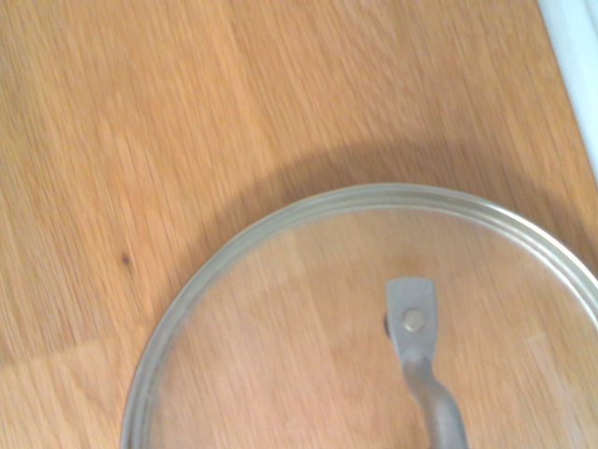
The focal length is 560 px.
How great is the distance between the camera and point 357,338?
188mm

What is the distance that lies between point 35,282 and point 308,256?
0.086 m

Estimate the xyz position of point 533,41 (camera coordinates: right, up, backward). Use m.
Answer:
(0.078, 0.060, -0.191)

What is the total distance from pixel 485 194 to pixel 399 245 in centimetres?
3.4

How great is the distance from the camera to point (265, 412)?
0.186m

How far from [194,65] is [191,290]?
0.073m

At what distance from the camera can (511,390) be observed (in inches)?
7.49

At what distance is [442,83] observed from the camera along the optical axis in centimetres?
18.9

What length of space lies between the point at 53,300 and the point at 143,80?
0.246 feet

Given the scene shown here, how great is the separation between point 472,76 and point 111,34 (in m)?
0.118

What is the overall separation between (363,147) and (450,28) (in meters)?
0.049

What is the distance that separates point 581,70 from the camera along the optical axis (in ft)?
0.626

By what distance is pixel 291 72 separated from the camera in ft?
0.611

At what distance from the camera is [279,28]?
0.613 ft

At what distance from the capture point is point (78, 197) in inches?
7.11

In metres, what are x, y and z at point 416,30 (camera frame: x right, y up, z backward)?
(0.038, 0.063, -0.189)

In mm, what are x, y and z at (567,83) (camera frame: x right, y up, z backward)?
(89, 46, -191)

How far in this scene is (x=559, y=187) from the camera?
7.49 inches
